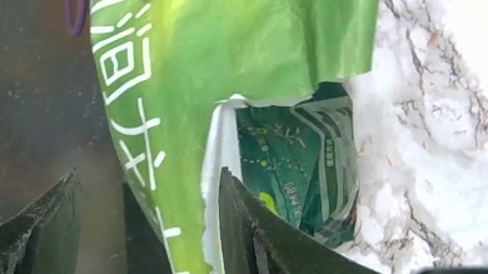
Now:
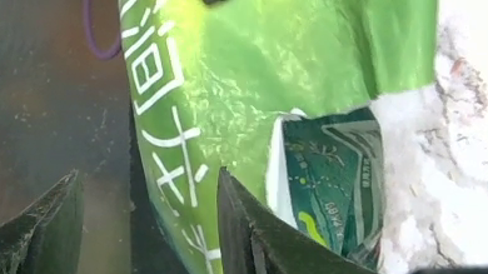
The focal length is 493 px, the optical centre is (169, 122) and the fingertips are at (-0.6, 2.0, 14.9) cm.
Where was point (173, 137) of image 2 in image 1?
[137, 125]
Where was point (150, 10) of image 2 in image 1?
[132, 15]
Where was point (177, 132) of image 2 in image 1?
[141, 121]
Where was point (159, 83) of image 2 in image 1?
[128, 76]
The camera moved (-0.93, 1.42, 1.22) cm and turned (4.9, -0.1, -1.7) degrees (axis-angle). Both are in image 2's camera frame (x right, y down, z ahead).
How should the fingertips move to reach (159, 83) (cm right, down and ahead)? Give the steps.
Same point in image 1: (128, 76)
Lens distortion: small
Without the rotation = (128, 76) rotated by (-4.9, 0.1, 1.7) degrees = (130, 117)
Parallax in y = 117 - 83 = 34 px
Pixels from centre = 117 - 122 = -5 px
Depth = (focal length * move down - pixels from centre * move ahead) / parallax = (493 * 1.42 - (-5) * 1.22) / 34 = (700.06 - (-6.1)) / 34 = 706.16 / 34 = 20.8 cm
Right of the camera = (x - centre x) * depth / focal length = (159 - 169) * 20.8 / 493 = -0.4 cm
Down from the camera = (y - centre y) * depth / focal length = (83 - 122) * 20.8 / 493 = -1.6 cm
From the fingertips = (right, down, depth) - fingertips = (-0.4, -1.6, 20.8) - (-0.6, 2.0, 14.9) = (0.2, -3.6, 5.9) cm
Would closing now pinch that exact spot? no
